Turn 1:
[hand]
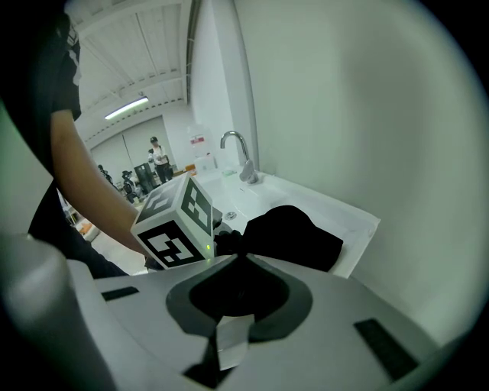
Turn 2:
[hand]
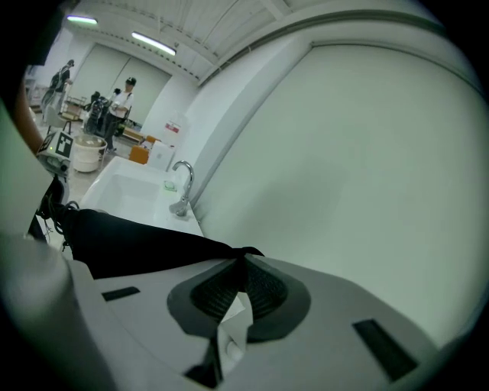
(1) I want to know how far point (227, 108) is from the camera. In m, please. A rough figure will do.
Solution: The estimated depth of point (227, 108) from the camera is 0.63m.
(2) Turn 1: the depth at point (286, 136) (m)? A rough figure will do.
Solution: The distance from the camera to point (286, 136) is 0.52m.
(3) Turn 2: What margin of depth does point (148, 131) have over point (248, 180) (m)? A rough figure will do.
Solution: The extra depth of point (148, 131) over point (248, 180) is 2.26m.
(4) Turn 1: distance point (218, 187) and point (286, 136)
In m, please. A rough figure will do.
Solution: The straight-line distance between point (218, 187) and point (286, 136) is 0.54m.
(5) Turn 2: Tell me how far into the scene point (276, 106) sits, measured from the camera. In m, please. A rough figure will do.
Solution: The depth of point (276, 106) is 0.58m.
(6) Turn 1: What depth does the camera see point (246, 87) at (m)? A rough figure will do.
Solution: The camera is separated from point (246, 87) by 0.58m.
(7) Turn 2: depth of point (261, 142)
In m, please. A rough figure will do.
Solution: Point (261, 142) sits 0.59m from the camera.
